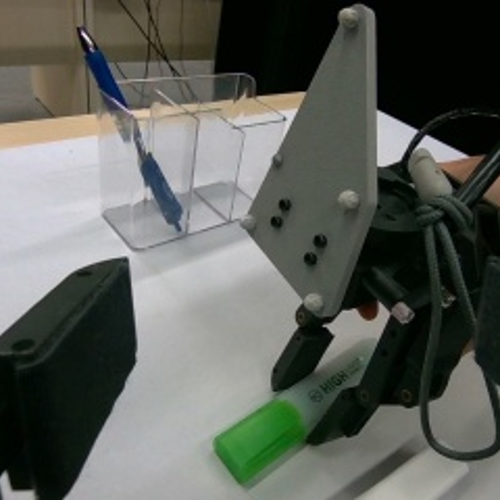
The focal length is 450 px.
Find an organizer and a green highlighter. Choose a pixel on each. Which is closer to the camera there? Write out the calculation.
Organizer: pixel (207, 130), depth ≈ 30.0 cm
Green highlighter: pixel (271, 430), depth ≈ 22.0 cm
Depths: 22.0 < 30.0
Answer: green highlighter
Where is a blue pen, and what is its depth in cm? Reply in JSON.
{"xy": [171, 209], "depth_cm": 32.4}
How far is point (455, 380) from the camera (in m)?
0.284
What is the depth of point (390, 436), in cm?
24.4
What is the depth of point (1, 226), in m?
0.322
